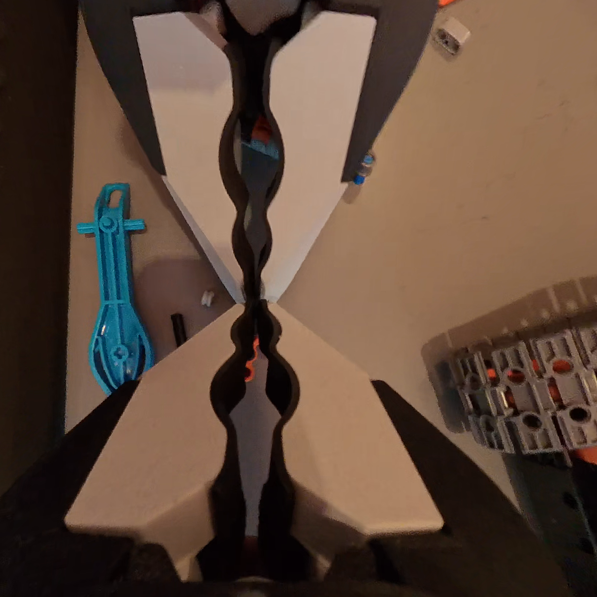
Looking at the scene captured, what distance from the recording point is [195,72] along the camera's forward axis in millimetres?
115

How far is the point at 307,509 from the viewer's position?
0.065 m

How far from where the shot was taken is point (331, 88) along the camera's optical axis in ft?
0.385

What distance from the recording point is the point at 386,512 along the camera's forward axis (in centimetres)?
6.4

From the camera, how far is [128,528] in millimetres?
56

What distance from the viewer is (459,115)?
0.215 meters

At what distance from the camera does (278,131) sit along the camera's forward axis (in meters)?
0.124

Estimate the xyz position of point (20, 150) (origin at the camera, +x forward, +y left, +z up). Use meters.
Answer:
(0.159, 0.116, 0.060)

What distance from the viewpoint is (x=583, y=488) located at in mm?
148

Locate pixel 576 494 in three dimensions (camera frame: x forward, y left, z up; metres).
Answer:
(0.145, -0.096, -0.071)

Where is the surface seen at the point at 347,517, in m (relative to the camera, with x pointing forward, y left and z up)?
(0.063, -0.007, -0.036)

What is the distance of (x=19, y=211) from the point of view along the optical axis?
0.154m
